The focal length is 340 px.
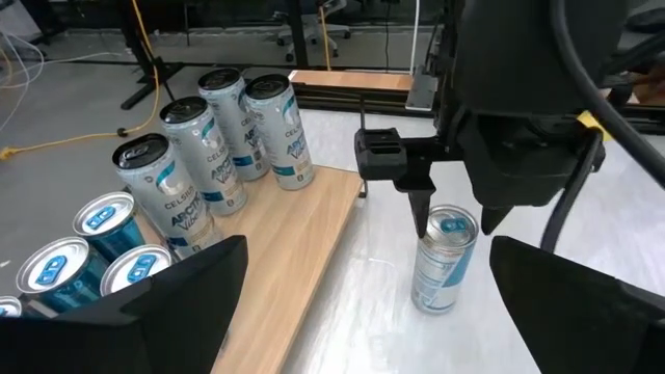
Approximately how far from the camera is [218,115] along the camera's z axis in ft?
1.375

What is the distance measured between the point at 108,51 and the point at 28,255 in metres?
2.595

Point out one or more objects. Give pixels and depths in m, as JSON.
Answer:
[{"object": "silver-and-blue can", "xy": [443, 259], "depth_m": 0.305}]

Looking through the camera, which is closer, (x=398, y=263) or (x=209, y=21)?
(x=398, y=263)

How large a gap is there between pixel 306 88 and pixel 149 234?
530mm

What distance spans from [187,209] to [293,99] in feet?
0.567

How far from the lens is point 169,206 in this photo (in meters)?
0.340

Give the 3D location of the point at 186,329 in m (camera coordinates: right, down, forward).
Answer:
(-0.032, 0.030, 0.072)

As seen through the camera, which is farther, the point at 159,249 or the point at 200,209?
the point at 200,209

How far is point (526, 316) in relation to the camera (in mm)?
89

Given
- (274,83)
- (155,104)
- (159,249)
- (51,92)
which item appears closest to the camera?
(159,249)

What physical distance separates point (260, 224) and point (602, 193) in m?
0.492

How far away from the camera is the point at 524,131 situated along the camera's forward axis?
0.199m

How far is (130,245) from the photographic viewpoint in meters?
0.295

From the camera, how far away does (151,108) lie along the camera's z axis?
2.521 metres

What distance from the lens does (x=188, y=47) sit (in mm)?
3343

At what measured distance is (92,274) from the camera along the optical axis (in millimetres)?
268

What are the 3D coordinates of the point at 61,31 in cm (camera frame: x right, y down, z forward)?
(-304.5, -177.0, 370.1)
